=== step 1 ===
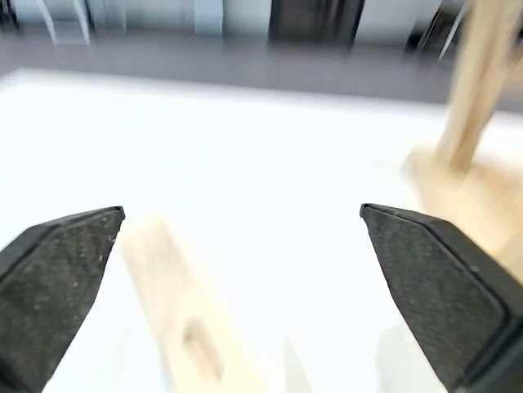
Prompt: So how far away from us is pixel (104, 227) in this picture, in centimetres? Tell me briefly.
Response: Roughly 8.6 centimeters.

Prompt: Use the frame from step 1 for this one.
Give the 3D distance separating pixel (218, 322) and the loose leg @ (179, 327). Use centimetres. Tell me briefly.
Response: It comes to 2.1 centimeters.

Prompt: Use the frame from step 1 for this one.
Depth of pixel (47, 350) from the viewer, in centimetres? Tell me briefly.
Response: Its depth is about 6.2 centimeters.

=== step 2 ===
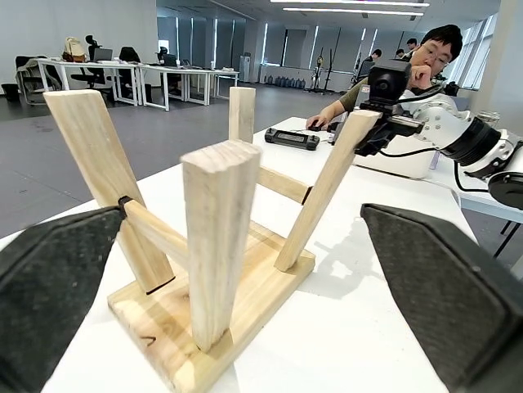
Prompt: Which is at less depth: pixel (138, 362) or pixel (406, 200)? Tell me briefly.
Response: Pixel (138, 362) is nearer the lens.

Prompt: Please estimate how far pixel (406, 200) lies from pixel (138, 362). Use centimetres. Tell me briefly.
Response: Around 66.1 centimeters.

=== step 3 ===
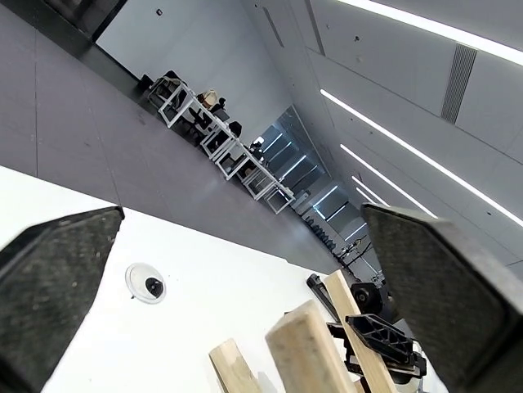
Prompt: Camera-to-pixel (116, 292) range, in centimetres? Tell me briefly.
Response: It's 26.1 centimeters away.

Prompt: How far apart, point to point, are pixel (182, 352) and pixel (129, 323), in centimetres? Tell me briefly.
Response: Straight line: 6.6 centimeters.

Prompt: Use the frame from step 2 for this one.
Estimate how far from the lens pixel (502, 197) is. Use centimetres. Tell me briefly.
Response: I'd estimate 36.3 centimeters.

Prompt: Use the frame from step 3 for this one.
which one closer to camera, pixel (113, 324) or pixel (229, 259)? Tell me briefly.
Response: Pixel (113, 324) is closer to the camera.

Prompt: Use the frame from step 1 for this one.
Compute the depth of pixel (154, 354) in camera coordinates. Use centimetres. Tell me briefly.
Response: Somewhere near 12.5 centimeters.

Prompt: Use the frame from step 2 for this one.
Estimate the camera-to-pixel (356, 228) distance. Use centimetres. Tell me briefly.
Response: The depth is 48.0 centimeters.

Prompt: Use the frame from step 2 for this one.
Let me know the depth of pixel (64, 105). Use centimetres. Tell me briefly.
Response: Pixel (64, 105) sits about 16.1 centimeters away.

